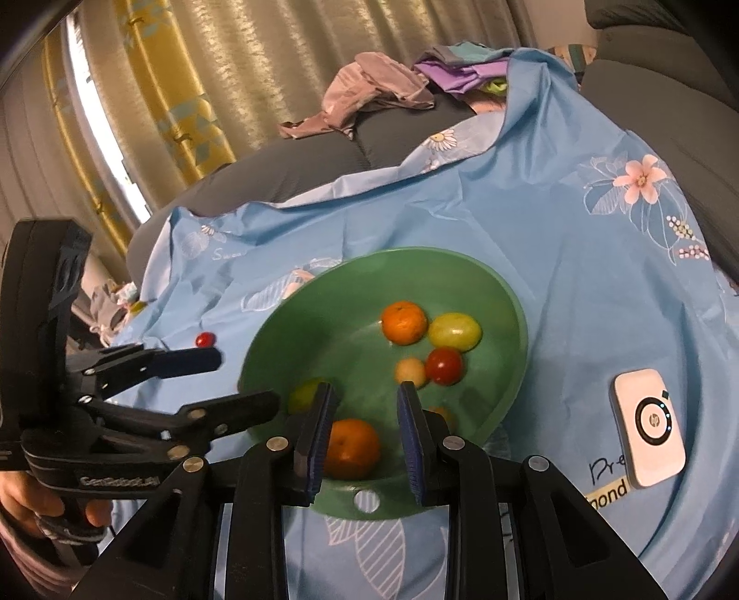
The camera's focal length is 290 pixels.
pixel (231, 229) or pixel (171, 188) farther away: Pixel (171, 188)
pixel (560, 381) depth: 19 centimeters
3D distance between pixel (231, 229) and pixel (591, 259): 66 centimeters
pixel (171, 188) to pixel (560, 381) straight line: 132 centimeters
